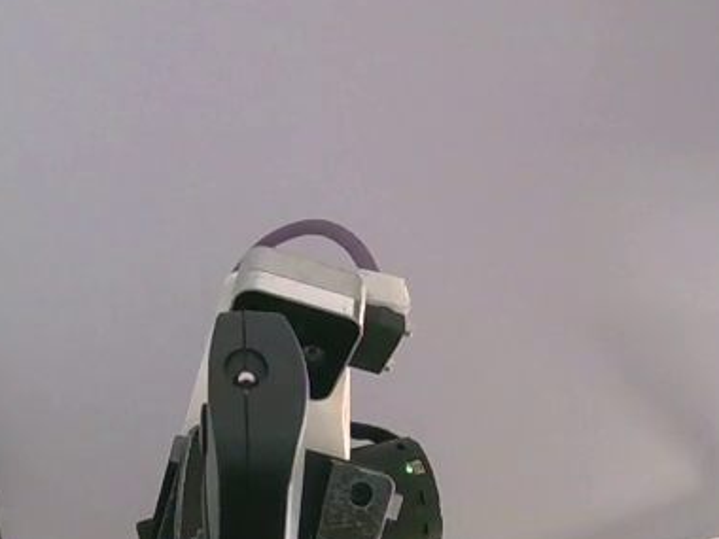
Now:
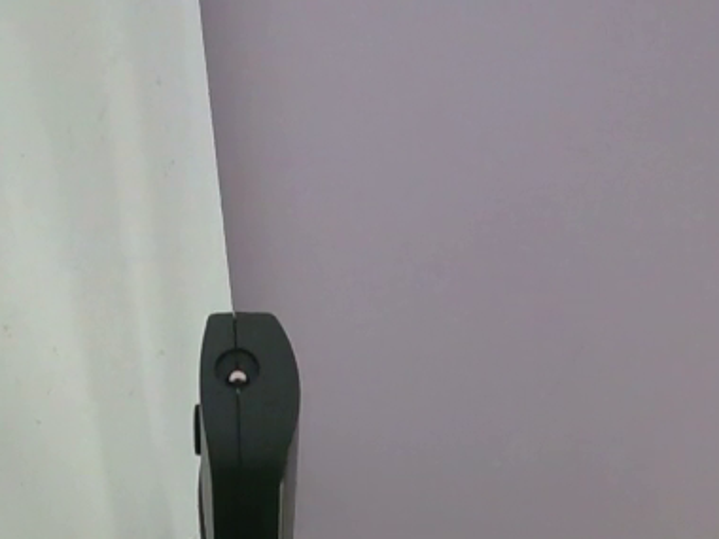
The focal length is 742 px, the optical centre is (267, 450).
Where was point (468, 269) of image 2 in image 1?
[116, 213]
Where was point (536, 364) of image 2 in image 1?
[201, 296]
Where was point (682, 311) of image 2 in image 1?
[317, 228]
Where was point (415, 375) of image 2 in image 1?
[90, 324]
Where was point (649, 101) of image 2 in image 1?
[247, 34]
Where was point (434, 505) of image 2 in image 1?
[138, 447]
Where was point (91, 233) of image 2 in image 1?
out of view
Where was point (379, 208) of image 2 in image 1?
[14, 163]
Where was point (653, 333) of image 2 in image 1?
[297, 252]
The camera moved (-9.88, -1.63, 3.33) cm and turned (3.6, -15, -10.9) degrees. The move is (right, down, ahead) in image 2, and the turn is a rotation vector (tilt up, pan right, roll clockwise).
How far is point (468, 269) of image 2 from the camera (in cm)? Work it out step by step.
Match in image 1: (116, 213)
Lens distortion: small
Without the rotation = (116, 213) rotated by (-3.6, 15, 10.9) degrees = (354, 260)
Disparity in x = 354 − 468 = -114 px
Pixels from centre = 354 − 267 = 87 px
Depth = (focal length × move right − pixels from centre × move ahead) / disparity = (742 × (-9.88) − 87 × 3.33) / (-114) = (-7330.96 − 289.71) / (-114) = -7620.67 / (-114) = 66.8 cm
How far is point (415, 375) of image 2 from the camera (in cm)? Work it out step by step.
Match in image 1: (90, 324)
Lens distortion: small
Without the rotation = (90, 324) rotated by (-3.6, 15, 10.9) degrees = (309, 362)
Disparity in x = 309 − 415 = -106 px
Pixels from centre = 309 − 267 = 42 px
Depth = (focal length × move right − pixels from centre × move ahead) / disparity = (742 × (-9.88) − 42 × 3.33) / (-106) = (-7330.96 − 139.86) / (-106) = -7470.82 / (-106) = 70.5 cm
